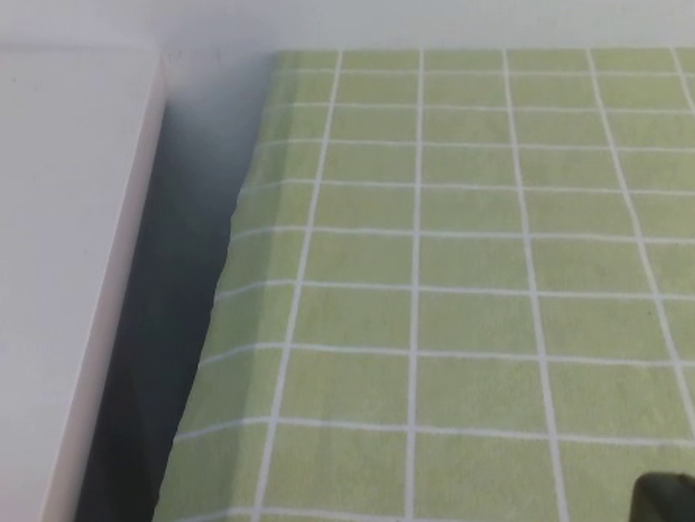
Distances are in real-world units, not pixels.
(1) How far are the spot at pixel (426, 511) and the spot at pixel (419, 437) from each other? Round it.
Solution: About 3 cm.
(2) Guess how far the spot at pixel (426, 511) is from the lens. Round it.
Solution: About 30 cm.
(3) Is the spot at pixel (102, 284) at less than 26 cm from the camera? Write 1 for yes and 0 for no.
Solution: 0
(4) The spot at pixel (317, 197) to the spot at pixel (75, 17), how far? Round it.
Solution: About 23 cm.
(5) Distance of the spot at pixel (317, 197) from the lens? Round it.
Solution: About 46 cm.
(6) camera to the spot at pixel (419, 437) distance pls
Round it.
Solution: About 33 cm.
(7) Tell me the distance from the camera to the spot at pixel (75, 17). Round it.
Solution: About 58 cm.
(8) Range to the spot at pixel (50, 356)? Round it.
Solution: About 37 cm.
